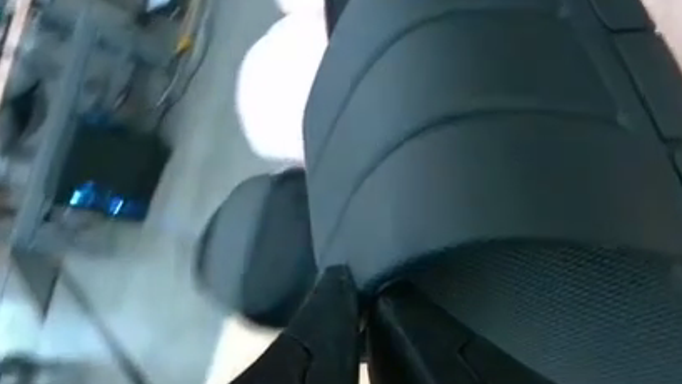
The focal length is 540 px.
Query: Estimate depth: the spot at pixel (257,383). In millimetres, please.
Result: about 62 mm
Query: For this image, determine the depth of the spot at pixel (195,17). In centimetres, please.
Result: about 272.6 cm
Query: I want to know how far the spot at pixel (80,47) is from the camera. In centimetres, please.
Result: about 256.2 cm
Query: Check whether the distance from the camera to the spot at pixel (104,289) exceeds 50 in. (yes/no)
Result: yes
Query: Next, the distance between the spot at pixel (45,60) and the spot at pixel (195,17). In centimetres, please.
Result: about 81.9 cm
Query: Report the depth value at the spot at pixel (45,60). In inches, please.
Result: about 106.5 in
